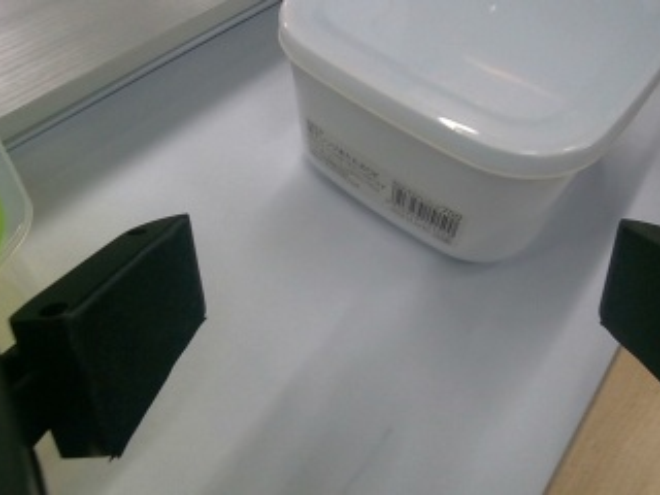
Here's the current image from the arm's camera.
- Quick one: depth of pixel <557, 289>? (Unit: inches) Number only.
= 6.3
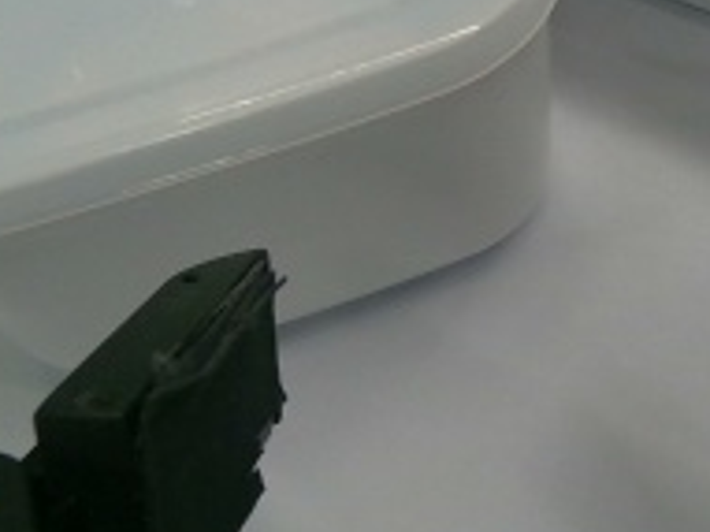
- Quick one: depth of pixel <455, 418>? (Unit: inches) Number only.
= 6.1
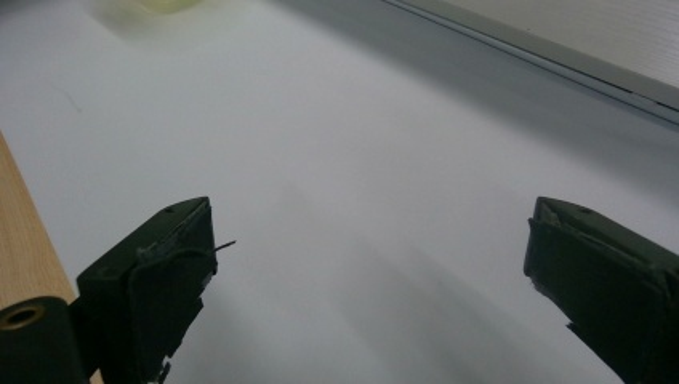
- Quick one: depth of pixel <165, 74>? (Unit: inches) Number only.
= 8.9
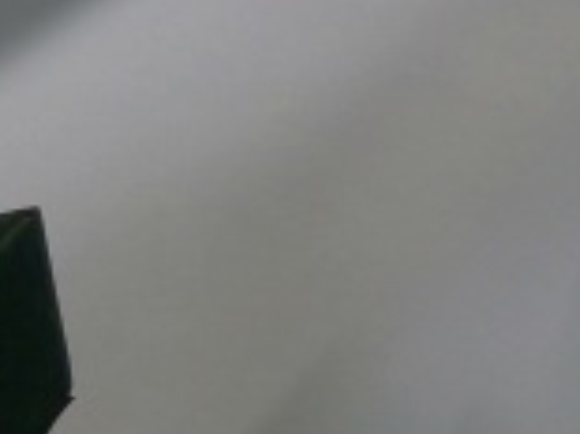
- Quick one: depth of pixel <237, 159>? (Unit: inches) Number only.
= 6.5
